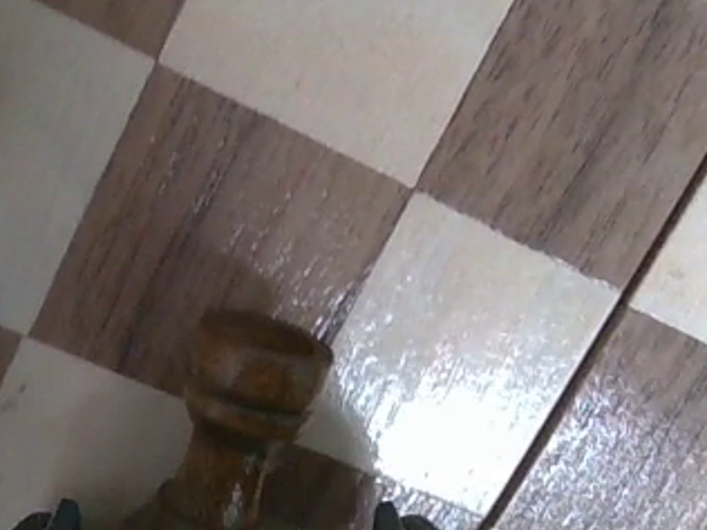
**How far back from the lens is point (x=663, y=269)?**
About 10 centimeters

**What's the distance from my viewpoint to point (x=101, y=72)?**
About 8 centimeters

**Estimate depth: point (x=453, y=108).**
About 9 centimeters

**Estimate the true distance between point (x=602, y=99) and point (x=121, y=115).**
About 5 centimeters

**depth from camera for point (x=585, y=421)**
About 11 centimeters

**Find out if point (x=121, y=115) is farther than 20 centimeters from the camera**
Nope

